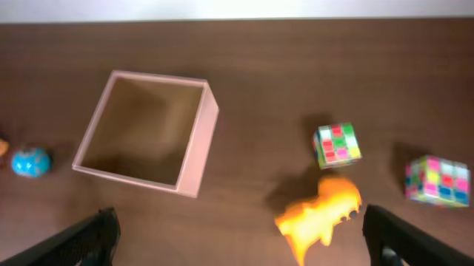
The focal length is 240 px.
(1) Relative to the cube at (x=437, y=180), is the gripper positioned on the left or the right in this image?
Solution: left
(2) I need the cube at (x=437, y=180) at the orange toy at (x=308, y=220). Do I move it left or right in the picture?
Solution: left
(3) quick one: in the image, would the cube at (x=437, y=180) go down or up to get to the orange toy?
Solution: down
